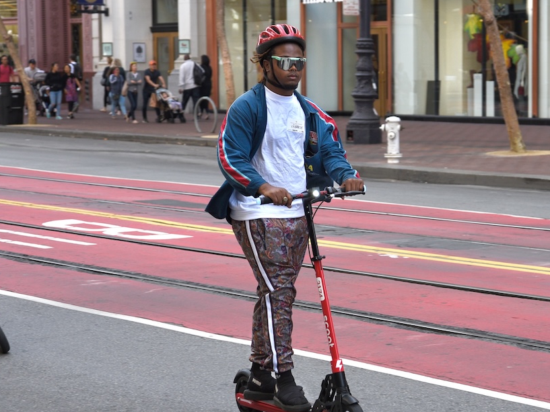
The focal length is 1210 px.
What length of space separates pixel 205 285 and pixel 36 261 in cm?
199

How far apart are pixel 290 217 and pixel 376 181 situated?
13.4 m

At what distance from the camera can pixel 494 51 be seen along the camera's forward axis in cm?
2036

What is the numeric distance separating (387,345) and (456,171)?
448 inches

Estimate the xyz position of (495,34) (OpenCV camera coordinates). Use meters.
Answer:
(3.70, -2.89, 20.10)

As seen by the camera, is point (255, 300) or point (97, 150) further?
point (97, 150)

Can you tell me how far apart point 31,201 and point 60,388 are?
29.6 feet

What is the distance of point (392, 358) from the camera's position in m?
6.85

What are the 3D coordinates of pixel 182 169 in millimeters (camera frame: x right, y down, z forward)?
(-1552, -621, 20369)

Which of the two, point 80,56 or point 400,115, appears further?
point 80,56

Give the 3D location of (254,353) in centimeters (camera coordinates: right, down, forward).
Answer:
(-10, 68, 557)

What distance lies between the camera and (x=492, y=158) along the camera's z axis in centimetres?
2050

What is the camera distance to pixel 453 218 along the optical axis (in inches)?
525

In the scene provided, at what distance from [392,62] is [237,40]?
6123 mm

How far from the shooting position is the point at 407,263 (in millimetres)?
10160

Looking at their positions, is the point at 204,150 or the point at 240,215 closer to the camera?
the point at 240,215

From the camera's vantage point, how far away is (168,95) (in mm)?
32730

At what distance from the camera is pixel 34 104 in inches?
1301

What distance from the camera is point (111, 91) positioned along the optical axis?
35710 mm

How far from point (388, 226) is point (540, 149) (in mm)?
10013

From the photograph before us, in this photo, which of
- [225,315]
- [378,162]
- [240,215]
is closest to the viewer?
[240,215]

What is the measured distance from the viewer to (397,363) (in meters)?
6.72

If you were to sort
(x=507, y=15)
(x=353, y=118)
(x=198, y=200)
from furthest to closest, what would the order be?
(x=507, y=15), (x=353, y=118), (x=198, y=200)
